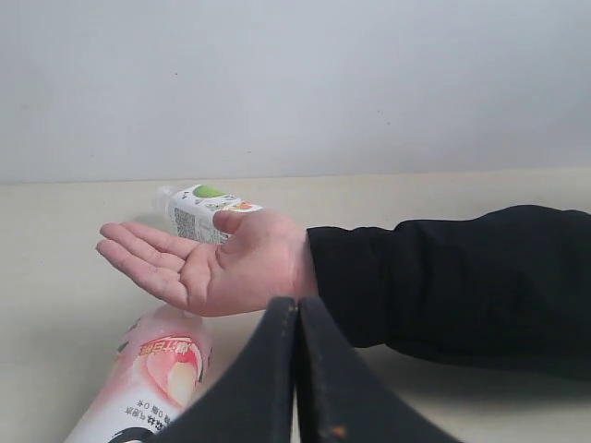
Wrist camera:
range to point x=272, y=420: 6.6 cm
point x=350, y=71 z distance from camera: 62.0 cm
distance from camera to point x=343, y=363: 8.4 cm
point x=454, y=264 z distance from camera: 28.0 cm
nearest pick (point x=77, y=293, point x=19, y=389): point x=19, y=389
